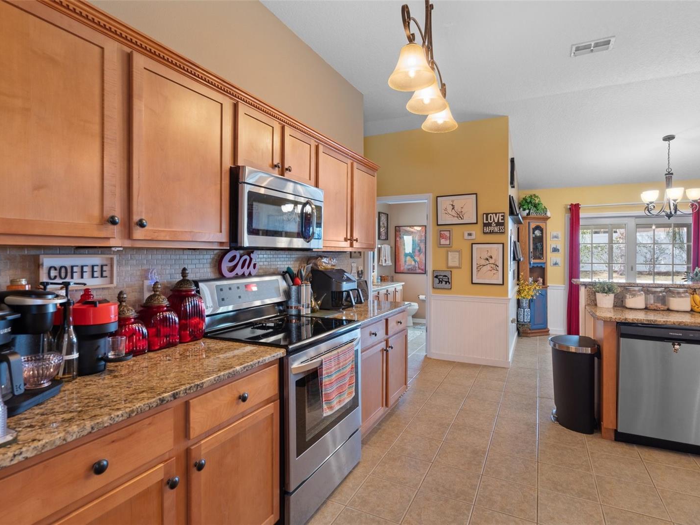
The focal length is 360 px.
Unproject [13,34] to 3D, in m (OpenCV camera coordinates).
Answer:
(-1.01, -0.69, 1.12)

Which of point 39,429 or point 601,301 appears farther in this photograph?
point 601,301

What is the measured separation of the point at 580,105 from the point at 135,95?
14.3ft

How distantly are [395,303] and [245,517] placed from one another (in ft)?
6.50

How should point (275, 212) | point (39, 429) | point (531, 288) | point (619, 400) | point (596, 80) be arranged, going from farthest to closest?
point (531, 288) > point (596, 80) > point (619, 400) > point (275, 212) > point (39, 429)

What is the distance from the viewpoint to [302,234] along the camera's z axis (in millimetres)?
2310

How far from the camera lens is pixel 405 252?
24.0 feet

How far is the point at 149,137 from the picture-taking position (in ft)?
4.89

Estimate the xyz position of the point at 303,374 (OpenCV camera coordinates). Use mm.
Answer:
(-222, 544, 1754)

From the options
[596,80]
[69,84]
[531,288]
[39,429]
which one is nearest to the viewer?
[39,429]

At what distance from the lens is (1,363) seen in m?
0.92

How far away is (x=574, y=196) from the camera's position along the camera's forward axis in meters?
6.06

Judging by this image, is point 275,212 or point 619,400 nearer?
point 275,212

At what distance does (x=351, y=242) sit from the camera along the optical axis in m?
3.06

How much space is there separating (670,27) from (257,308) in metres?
3.52

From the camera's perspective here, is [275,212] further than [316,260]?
No

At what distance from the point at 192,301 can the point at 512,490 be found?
6.65ft

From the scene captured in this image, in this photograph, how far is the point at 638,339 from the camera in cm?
243

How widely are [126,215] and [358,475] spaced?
6.19 feet

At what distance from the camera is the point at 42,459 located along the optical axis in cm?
86

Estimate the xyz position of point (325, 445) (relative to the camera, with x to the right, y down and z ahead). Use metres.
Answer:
(-0.13, 0.98, 1.93)

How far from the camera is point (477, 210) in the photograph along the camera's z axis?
4.25 meters

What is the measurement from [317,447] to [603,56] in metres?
3.66
